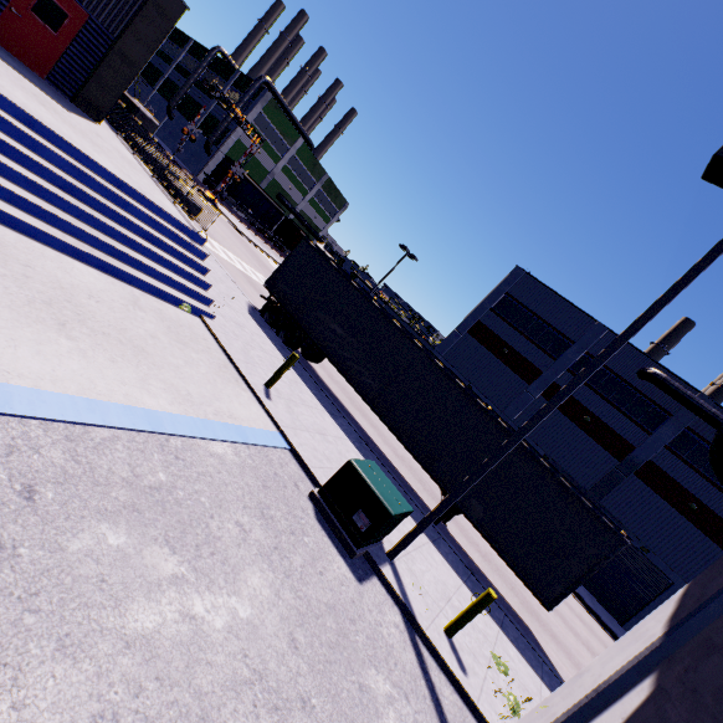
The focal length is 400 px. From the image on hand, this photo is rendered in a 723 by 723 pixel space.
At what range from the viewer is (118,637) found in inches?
131

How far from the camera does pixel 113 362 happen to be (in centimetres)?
640

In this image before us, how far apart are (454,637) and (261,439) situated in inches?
211

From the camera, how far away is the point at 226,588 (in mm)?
4579

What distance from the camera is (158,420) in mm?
6066

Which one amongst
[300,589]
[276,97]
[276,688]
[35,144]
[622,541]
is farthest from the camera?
[276,97]

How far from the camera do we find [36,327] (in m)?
5.65

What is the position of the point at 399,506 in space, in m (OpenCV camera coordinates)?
(0.75, 2.86, 7.73)

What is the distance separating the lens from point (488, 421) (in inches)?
477

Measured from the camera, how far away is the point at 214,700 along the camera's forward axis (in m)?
3.49

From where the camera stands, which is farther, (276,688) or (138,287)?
(138,287)

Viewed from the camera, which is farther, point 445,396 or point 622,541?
point 445,396

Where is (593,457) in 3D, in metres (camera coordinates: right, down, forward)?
(16.83, 7.05, 28.77)

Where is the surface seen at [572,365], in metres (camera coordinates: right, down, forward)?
(16.41, 0.41, 31.10)

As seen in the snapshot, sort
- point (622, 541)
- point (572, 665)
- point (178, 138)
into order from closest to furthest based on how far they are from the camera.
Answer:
point (622, 541) < point (572, 665) < point (178, 138)

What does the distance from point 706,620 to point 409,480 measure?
1027 centimetres

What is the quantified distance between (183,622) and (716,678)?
6.02 meters

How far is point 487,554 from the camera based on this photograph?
15.3 meters

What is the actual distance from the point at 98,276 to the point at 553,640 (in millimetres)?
16988

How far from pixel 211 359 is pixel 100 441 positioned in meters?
4.74

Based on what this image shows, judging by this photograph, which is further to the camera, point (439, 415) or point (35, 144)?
point (439, 415)

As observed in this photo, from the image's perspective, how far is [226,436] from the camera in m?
7.22

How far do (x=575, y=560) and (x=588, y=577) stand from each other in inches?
17.3
